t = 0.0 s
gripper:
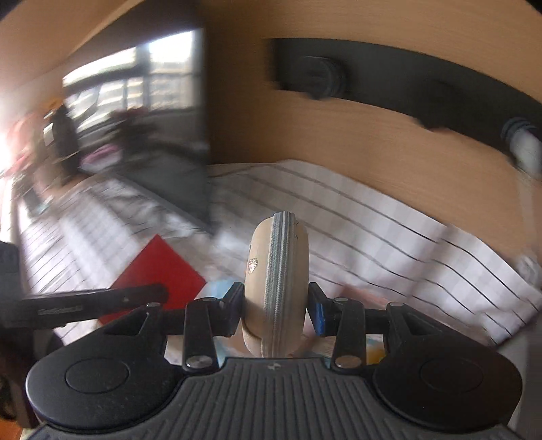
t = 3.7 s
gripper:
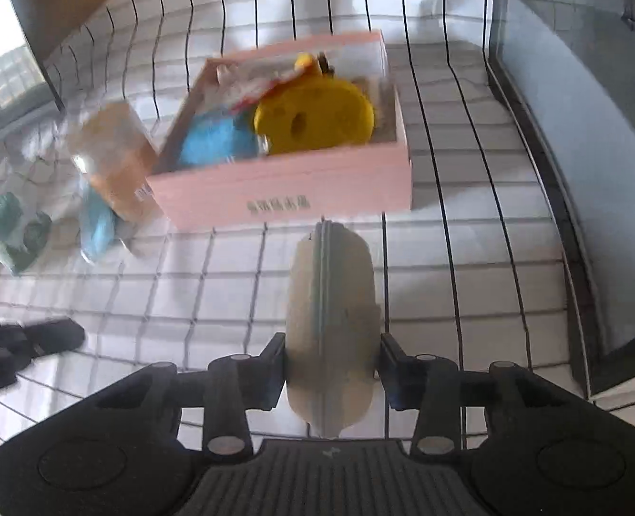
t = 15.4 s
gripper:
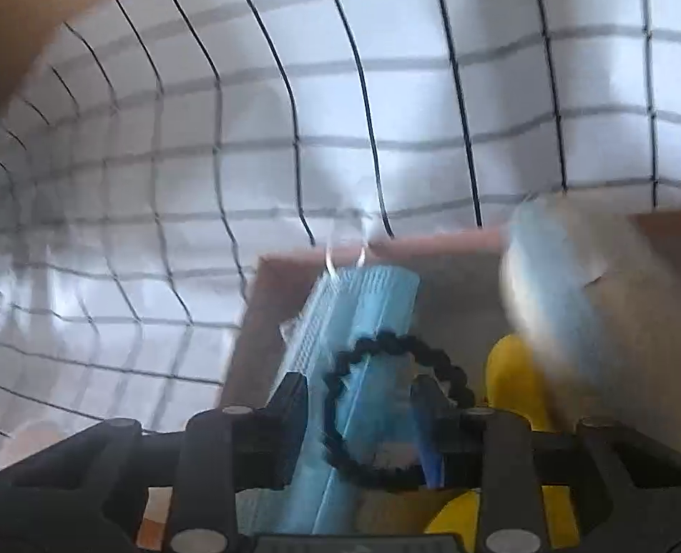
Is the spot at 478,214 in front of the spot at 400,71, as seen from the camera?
no
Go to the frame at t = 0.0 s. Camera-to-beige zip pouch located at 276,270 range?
0.121 meters
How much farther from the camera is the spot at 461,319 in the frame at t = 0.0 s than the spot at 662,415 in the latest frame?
0.211 meters
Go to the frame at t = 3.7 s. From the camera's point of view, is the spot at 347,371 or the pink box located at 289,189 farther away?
the pink box located at 289,189
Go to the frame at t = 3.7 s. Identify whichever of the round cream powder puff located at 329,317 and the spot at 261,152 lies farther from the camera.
the spot at 261,152
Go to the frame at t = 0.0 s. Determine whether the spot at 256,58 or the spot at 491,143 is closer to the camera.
the spot at 491,143
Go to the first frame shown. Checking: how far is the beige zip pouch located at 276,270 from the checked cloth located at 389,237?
0.287 meters
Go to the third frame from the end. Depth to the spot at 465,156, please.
0.244 meters
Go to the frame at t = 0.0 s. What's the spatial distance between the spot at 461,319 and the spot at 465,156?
0.255 meters
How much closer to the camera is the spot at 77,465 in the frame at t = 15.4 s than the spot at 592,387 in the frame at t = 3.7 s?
0.086 meters
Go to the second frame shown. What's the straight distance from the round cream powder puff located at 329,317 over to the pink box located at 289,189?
0.158 meters
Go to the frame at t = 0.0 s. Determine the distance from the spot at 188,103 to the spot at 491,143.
0.379 meters
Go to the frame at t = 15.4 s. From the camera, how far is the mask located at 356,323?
0.199 meters
